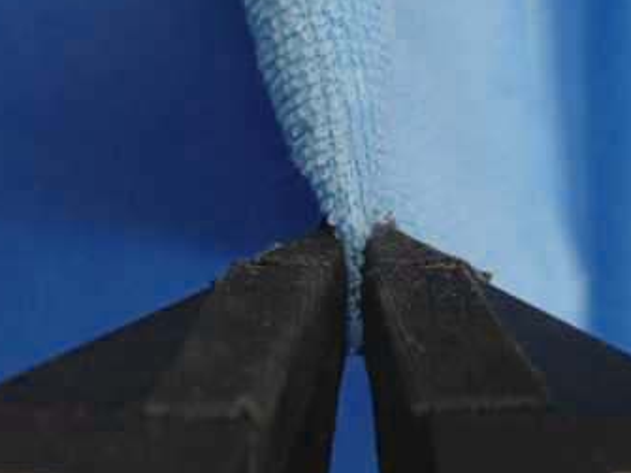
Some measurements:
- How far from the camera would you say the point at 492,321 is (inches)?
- Roughly 4.6 in.
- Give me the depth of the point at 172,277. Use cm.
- The camera is 29.8 cm from the point at 172,277.
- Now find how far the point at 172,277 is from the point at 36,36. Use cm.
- That's roughly 6.9 cm.
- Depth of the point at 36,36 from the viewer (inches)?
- Roughly 11.7 in from the viewpoint.
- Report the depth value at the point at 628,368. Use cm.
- 10.3 cm.
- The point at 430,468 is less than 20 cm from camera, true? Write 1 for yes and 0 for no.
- 1
